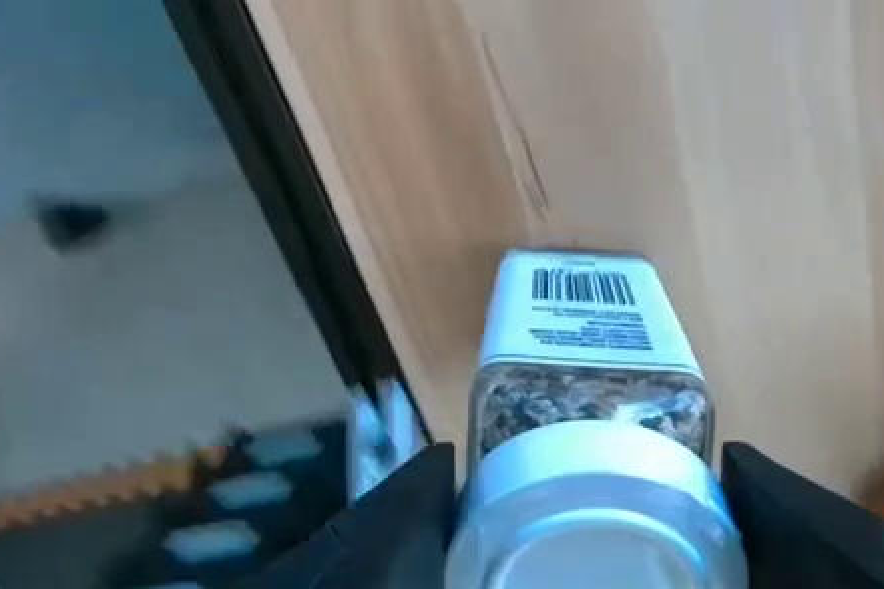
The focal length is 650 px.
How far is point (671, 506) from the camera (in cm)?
8.2
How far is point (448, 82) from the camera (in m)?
0.165
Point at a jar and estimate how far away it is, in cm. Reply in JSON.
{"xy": [598, 560], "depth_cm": 8.4}
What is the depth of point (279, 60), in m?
0.167
